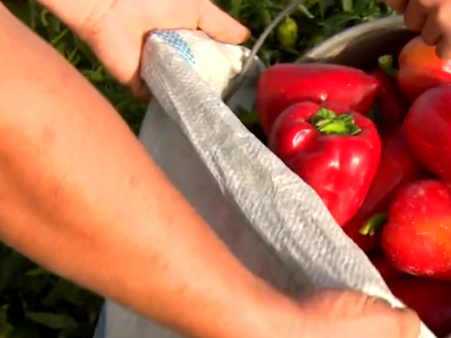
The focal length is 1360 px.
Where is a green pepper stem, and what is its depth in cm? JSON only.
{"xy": [335, 123], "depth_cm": 112.3}
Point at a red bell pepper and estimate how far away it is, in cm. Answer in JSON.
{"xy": [441, 233], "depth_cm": 105.6}
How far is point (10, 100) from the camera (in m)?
0.861
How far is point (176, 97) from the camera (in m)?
1.091
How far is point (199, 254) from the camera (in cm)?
91.6
